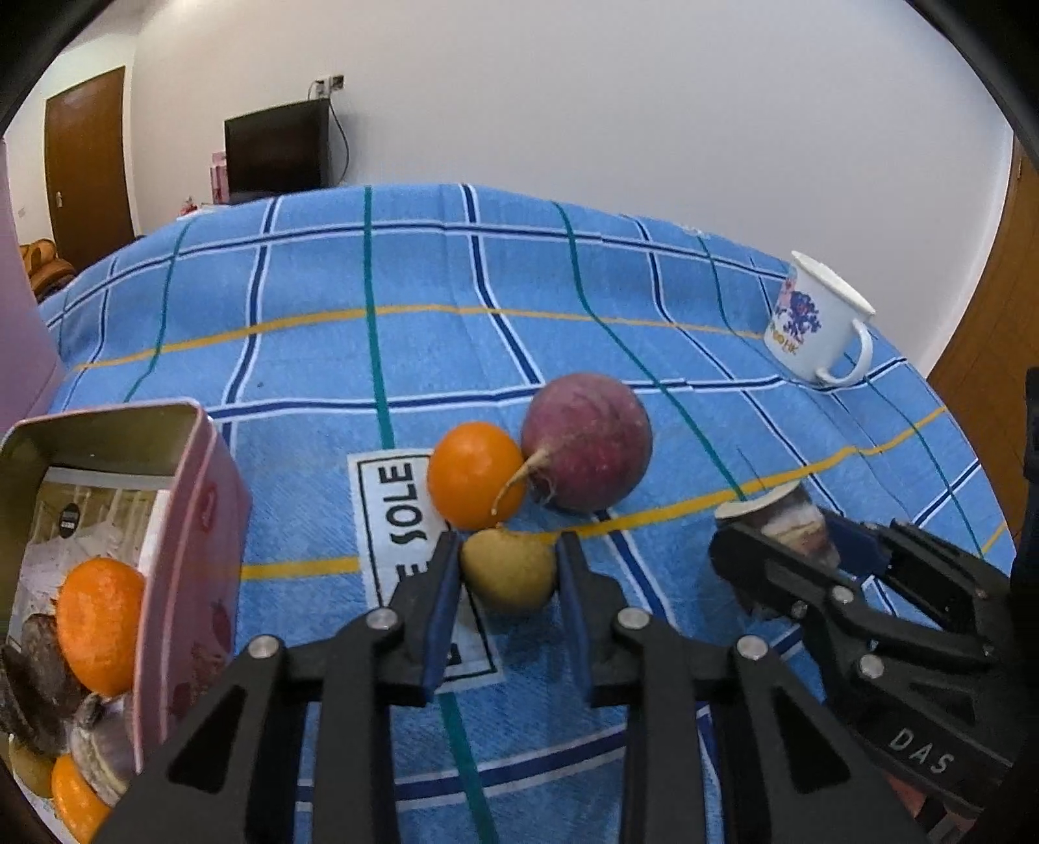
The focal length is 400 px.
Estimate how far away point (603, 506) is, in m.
0.14
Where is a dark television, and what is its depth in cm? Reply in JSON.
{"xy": [276, 147], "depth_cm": 112.6}
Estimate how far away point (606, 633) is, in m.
0.08
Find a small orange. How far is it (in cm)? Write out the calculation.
Location: (474, 461)
Endpoints: (427, 477), (512, 475)
Size in the image = √((512 - 427)² + (477 - 475)²) = 85 px
True size ≈ 2.9 cm
Distance = focal length × true size / size in the image = 400 × 2.9 / 85 = 13.6 cm
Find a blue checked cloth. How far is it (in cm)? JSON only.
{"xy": [333, 326], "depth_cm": 21.3}
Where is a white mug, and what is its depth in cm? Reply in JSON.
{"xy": [820, 311], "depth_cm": 24.5}
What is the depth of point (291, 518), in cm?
13.3
